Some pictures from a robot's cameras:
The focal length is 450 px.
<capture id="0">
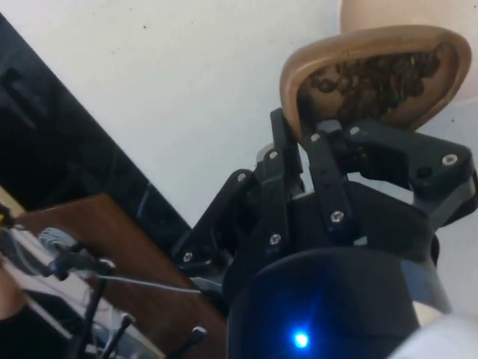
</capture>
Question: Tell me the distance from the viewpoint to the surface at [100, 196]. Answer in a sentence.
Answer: The distance from the camera to the surface at [100, 196] is 811 millimeters.

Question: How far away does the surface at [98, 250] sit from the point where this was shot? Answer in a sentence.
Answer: The distance between the lens and the surface at [98, 250] is 976 millimeters.

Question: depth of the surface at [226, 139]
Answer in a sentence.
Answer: Relative to the camera, the surface at [226, 139] sits at a depth of 503 millimeters.

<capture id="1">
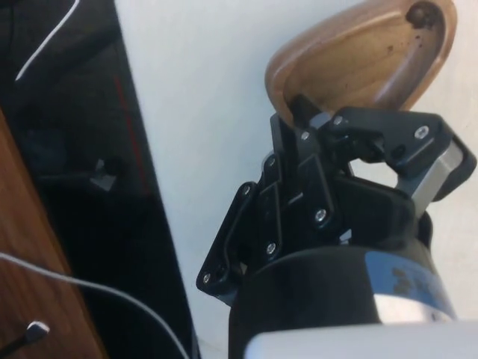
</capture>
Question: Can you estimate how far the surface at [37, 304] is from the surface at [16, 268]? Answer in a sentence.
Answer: The direct distance between the surface at [16, 268] and the surface at [37, 304] works out to 79 millimeters.

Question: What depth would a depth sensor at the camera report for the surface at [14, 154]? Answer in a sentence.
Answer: The camera is separated from the surface at [14, 154] by 518 millimeters.

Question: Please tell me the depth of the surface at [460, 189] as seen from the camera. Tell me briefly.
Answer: The depth of the surface at [460, 189] is 326 millimeters.

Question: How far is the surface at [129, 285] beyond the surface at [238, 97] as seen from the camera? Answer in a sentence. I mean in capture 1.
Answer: Seen from the camera, the surface at [129, 285] lies further off than the surface at [238, 97] by about 284 millimeters.

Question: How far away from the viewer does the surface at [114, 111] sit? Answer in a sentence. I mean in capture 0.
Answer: The camera sees the surface at [114, 111] at a depth of 560 millimeters.

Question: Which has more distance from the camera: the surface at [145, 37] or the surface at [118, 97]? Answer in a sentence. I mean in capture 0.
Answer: Of the surface at [118, 97] and the surface at [145, 37], the one sitting further away is the surface at [118, 97].

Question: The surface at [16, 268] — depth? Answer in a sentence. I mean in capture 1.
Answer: From the look of it, the surface at [16, 268] is 657 millimeters from the camera.

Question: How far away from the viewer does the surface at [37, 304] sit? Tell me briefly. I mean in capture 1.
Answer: The camera depth at the surface at [37, 304] is 703 millimeters.

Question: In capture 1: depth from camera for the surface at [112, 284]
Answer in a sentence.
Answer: The distance between the lens and the surface at [112, 284] is 634 millimeters.

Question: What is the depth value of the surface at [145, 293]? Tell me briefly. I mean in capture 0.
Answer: The camera depth at the surface at [145, 293] is 1031 millimeters.

